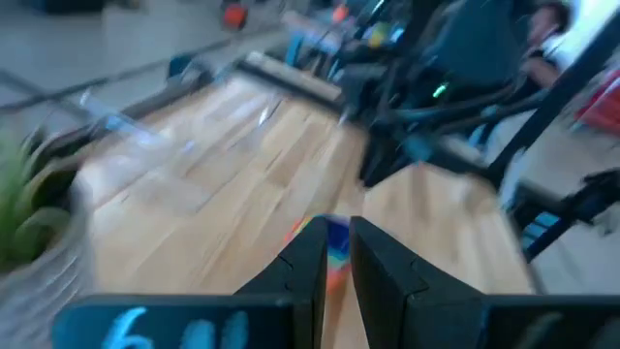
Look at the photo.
To center the potted plant at pixel (46, 255) on the gripper's axis, what sideways and vertical motion is required?
a) left 17 centimeters; down 5 centimeters
b) left 17 centimeters; up 5 centimeters
c) right 17 centimeters; down 5 centimeters
d) right 17 centimeters; up 5 centimeters
a) left 17 centimeters; down 5 centimeters
Is the potted plant at pixel (46, 255) beyond where the jaws end up after a 10 centimeters advance along their pointing direction?
a) No
b) Yes
a) No
To point the jaws dead-on at the plant pot at pixel (46, 282), how much should they move horizontally and vertically in the tool frame?
a) left 17 centimeters; up 7 centimeters
b) right 17 centimeters; down 7 centimeters
c) right 17 centimeters; up 7 centimeters
d) left 17 centimeters; down 7 centimeters
d) left 17 centimeters; down 7 centimeters
How far ahead of your fingertips is the plant pot at pixel (46, 282), counting only the way the gripper faces?
a) 9 centimeters
b) 20 centimeters
c) 13 centimeters
d) 6 centimeters
d) 6 centimeters
Compared with the jaws, is the green plant at pixel (33, 208) on the left or the right?
a) right
b) left
b) left
How far in front of the end effector tip, along its axis, is the green plant at pixel (33, 208)?
a) 16 centimeters
b) 11 centimeters
c) 7 centimeters
c) 7 centimeters
